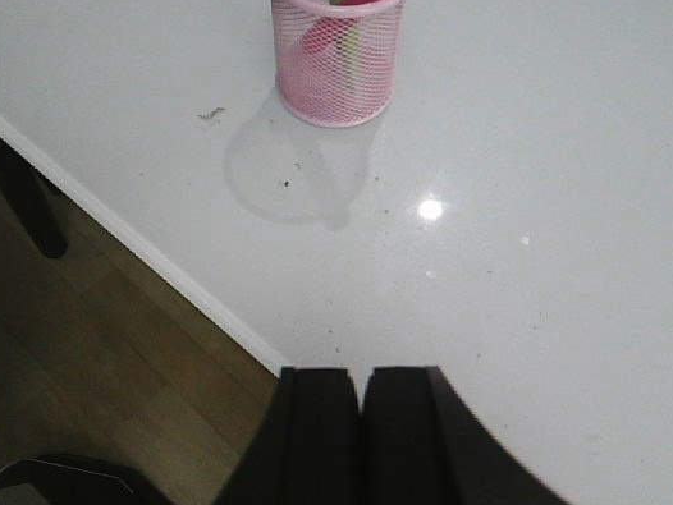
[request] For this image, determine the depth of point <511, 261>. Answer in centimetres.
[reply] 37.7 centimetres.
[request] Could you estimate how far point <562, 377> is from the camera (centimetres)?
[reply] 34.4 centimetres.
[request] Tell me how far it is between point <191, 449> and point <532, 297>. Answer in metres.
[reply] 0.870 metres.
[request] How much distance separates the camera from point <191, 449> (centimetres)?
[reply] 109.4 centimetres.
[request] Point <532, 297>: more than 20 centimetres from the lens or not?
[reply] Yes.
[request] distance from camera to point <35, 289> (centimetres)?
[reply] 122.8 centimetres.
